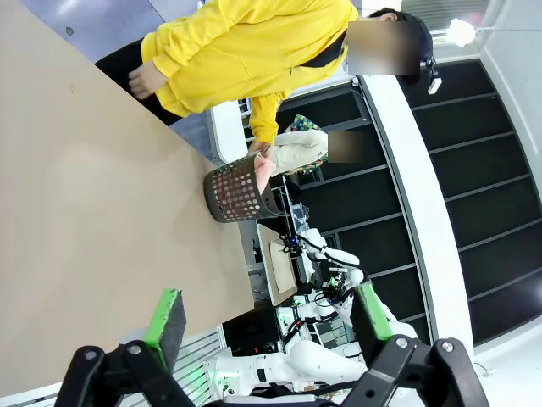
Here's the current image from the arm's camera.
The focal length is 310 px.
Q1. Given the basket at column 238, row 191 and point column 292, row 160, return the one closer to the camera.
A1. basket at column 238, row 191

Q2. If you measured straight from point column 255, row 113 to the basket at column 238, row 191 with a ruler, what would you get? Measure in m. Roughly is fine. Number only.
A2. 0.3

Q3. Which is nearest the camera out of point column 318, row 366 and point column 448, row 235?
A3. point column 318, row 366

Q4. Point column 379, row 242 — depth? Measure in m. Roughly is fine. Number only.
A4. 4.3

Q5. I need to know which of point column 449, row 96 and point column 255, row 113 is farther from the camera.
A5. point column 449, row 96

